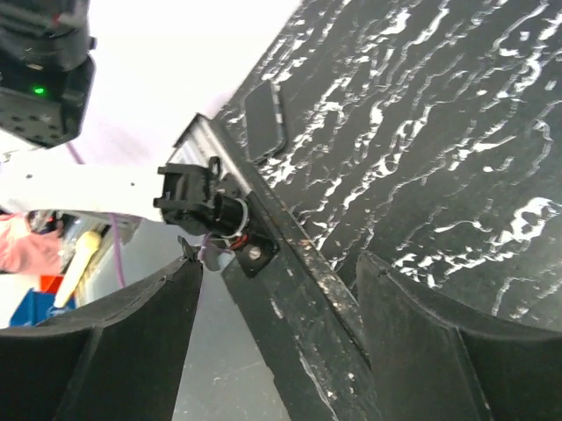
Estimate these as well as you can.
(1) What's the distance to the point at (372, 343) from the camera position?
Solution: 4.8 inches.
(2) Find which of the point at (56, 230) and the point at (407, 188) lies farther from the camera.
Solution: The point at (56, 230).
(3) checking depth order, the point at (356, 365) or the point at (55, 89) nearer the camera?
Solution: The point at (55, 89).
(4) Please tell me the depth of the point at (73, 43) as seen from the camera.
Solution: 8.3 inches.
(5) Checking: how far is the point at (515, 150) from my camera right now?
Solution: 13.0 inches.
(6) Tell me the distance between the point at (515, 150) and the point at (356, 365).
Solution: 10.8 inches.
